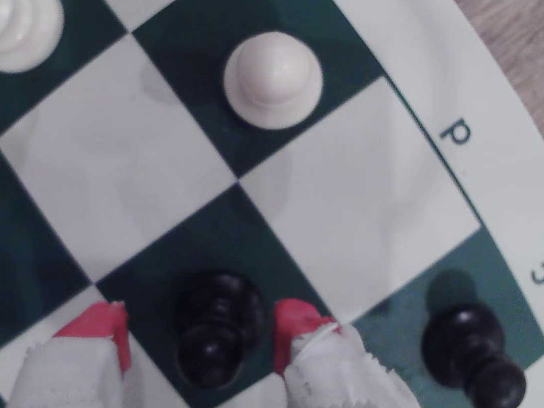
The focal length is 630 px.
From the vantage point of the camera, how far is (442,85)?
12.6 centimetres

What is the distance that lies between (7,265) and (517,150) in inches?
4.57

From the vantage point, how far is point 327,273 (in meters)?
0.13

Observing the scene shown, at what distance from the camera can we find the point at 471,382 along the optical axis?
0.354ft

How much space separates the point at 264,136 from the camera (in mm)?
126

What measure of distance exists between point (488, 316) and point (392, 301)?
0.074ft

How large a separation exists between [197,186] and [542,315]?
3.35 inches

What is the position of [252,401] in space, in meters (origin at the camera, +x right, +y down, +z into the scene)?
(-0.004, 0.044, 0.132)

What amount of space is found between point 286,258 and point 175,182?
0.03 m

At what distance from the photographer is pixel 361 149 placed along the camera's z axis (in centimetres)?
12.7

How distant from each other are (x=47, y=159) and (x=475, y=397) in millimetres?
100

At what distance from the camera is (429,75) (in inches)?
4.94

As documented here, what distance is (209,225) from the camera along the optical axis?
0.13 metres

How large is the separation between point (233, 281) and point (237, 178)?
0.82 inches

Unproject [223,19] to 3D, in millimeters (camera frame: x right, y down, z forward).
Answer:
(-10, -38, 124)

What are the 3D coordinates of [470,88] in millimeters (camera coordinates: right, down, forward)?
(43, -25, 126)

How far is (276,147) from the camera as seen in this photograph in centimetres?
12.6

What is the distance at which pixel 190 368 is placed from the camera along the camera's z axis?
0.333 ft
